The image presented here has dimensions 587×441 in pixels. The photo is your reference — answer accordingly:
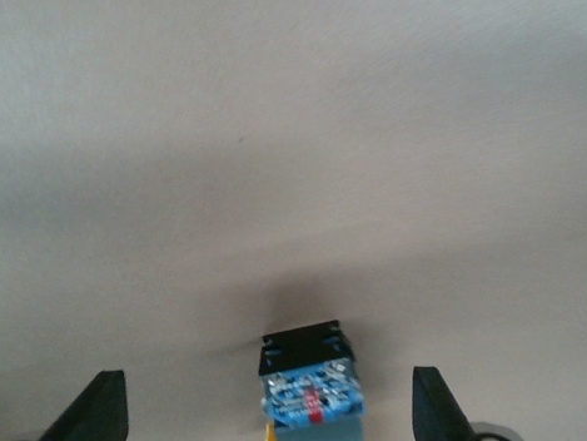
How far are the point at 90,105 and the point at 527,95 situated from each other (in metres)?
0.160

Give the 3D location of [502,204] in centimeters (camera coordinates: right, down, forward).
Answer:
(8.2, -0.6, 18.8)

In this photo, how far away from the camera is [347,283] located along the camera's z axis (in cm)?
19.6

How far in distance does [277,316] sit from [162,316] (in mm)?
46

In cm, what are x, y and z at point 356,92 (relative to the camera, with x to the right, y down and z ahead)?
(2.3, -4.7, 17.4)

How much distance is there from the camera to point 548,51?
172 millimetres

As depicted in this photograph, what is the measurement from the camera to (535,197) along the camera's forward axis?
18.8 cm

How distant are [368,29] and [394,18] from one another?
1.0 cm

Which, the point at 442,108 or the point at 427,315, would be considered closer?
the point at 442,108

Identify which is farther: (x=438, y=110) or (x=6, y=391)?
(x=6, y=391)

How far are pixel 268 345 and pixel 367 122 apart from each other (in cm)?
9.5

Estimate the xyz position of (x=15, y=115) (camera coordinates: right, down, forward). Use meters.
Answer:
(-0.099, -0.037, 0.172)

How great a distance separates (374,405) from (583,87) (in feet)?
0.505

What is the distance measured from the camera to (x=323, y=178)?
0.183 metres

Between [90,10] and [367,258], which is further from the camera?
[367,258]

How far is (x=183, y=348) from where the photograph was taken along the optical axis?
0.202 metres

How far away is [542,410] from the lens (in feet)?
0.708

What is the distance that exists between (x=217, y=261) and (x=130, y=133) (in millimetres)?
58

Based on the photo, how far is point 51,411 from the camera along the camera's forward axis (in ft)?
0.678

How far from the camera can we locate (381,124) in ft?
0.582

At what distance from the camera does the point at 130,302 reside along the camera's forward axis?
0.194 meters
